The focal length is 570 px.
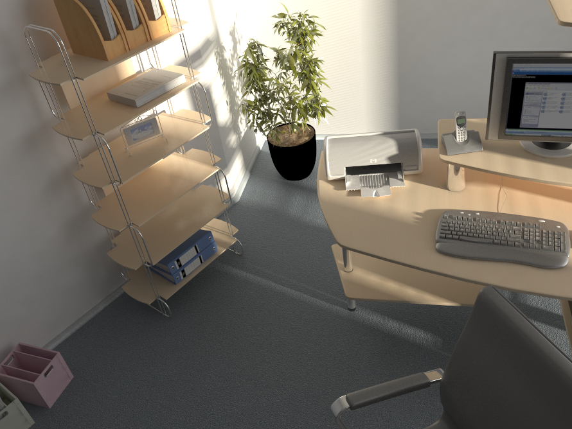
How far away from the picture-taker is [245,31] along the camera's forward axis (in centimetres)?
393

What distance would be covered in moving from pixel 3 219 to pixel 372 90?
252cm

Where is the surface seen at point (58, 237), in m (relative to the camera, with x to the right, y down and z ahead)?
(-1.13, 0.11, 2.86)

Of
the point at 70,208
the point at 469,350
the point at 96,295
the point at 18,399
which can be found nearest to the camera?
the point at 469,350

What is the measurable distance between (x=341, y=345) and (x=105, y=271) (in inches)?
53.6

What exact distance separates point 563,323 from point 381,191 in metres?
1.13

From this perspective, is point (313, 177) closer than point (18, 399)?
No

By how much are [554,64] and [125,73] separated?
1.92 m

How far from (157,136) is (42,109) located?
0.53 m

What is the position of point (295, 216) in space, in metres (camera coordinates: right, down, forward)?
(0.06, 0.01, 3.62)

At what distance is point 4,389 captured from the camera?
2.60m

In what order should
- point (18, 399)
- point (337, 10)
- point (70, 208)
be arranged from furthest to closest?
point (337, 10) → point (70, 208) → point (18, 399)

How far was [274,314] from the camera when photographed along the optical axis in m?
2.99

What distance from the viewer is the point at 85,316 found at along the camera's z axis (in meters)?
3.13

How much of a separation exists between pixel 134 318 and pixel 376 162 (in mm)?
1569

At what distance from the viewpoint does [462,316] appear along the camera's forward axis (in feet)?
9.21

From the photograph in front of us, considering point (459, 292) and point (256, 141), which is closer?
point (459, 292)

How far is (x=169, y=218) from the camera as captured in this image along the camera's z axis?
3.13 meters

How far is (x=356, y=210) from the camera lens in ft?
7.89

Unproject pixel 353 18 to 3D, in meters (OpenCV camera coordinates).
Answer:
(0.44, -1.29, 3.73)

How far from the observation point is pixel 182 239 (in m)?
2.97

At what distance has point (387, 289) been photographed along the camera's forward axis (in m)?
2.64

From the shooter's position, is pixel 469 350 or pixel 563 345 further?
pixel 563 345
